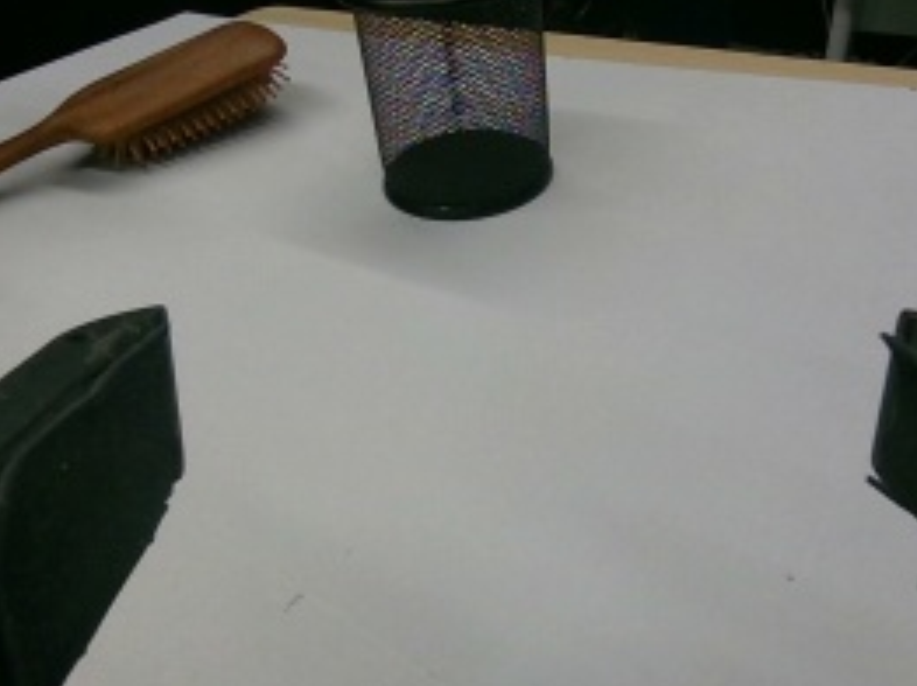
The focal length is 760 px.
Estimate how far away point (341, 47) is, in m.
0.56
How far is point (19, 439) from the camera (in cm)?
6.0
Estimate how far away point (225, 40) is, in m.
0.44
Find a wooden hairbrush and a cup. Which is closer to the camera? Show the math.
Wooden hairbrush: at (145, 110), depth ≈ 41.0 cm
Cup: at (446, 1), depth ≈ 28.5 cm
Depths: 28.5 < 41.0
Closer to the camera: cup
